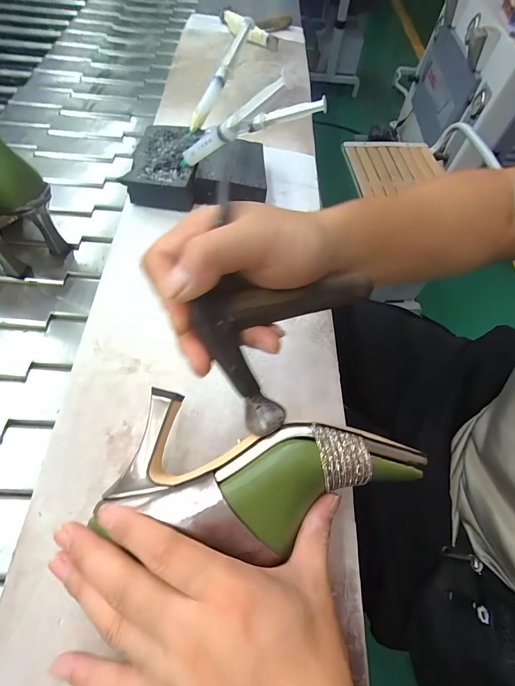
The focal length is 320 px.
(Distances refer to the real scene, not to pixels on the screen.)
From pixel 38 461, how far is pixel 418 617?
400mm

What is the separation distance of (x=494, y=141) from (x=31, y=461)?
1.543m

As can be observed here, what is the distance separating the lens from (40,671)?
0.196 metres

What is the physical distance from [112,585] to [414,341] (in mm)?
483

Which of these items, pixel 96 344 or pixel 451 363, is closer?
pixel 96 344

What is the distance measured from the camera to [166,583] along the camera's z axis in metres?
0.169

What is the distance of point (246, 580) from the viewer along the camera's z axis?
167 mm

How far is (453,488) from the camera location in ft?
1.144

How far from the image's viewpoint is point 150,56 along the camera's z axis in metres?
0.753

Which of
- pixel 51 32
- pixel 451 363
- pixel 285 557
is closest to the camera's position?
pixel 285 557

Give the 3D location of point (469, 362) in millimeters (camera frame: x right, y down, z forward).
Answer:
(298, 27, 446)

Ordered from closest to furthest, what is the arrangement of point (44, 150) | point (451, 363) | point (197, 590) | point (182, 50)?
point (197, 590), point (451, 363), point (44, 150), point (182, 50)

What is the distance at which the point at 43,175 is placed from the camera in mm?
519

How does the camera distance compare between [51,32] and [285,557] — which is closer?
[285,557]

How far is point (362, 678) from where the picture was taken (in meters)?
0.207

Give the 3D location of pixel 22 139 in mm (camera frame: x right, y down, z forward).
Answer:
(-395, -341, 551)

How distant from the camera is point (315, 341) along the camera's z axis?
33.0 cm

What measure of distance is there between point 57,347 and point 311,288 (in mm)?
308

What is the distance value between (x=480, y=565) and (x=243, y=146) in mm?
519

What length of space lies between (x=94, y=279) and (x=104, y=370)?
0.585 ft

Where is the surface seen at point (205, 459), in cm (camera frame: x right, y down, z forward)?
(-4.3, 9.7, 26.7)

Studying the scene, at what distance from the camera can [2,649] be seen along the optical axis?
0.202m

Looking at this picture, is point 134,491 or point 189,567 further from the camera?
point 134,491
